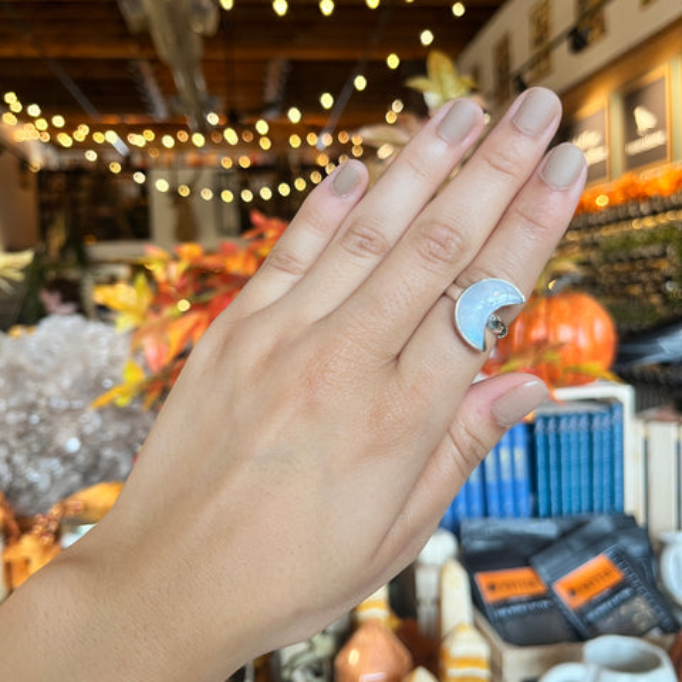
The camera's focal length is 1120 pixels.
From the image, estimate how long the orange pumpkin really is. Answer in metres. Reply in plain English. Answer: End to end, the orange pumpkin spans about 0.17 m.
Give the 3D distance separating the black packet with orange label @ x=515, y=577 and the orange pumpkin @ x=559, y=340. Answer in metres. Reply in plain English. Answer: The estimated distance from the orange pumpkin @ x=559, y=340 to the black packet with orange label @ x=515, y=577 is 0.31 m.
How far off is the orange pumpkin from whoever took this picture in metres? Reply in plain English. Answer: Seen from the camera, the orange pumpkin lies at a depth of 1.41 m.
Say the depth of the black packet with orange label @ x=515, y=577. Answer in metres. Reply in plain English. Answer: Measured from the camera, the black packet with orange label @ x=515, y=577 is 1.27 m away.
